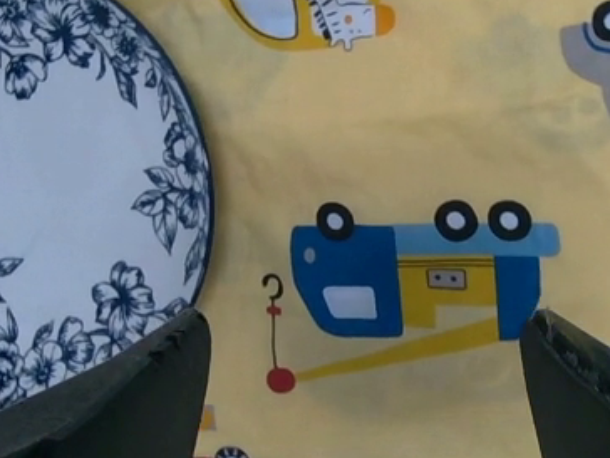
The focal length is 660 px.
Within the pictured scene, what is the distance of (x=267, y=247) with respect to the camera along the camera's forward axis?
12.13 inches

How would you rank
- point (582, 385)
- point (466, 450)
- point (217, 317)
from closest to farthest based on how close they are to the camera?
point (582, 385), point (466, 450), point (217, 317)

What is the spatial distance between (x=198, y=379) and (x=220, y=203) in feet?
0.578

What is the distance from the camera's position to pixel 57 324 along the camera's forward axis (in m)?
0.343

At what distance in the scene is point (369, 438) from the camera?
305mm

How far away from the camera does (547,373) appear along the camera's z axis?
125 mm

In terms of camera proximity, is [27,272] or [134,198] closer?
[134,198]

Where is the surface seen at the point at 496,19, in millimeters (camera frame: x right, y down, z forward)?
(79, -87, 265)

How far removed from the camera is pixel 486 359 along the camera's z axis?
0.927 ft

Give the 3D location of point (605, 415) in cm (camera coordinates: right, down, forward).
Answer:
(4.4, 2.7, 9.3)

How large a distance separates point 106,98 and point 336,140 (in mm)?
113

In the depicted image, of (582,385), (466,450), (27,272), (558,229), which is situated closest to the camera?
(582,385)

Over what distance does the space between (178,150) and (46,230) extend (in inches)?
3.36

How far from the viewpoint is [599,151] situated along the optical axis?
0.259 m

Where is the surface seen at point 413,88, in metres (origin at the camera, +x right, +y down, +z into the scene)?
(0.046, -0.060, 0.279)

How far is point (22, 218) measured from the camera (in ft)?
1.123

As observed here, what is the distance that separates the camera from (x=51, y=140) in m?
0.333

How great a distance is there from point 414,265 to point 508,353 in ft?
0.182

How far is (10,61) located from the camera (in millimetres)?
334

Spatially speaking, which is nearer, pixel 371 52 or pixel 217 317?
pixel 371 52

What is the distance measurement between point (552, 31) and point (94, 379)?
228 millimetres

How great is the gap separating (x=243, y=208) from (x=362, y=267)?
0.062m

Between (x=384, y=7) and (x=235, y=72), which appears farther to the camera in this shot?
(x=235, y=72)
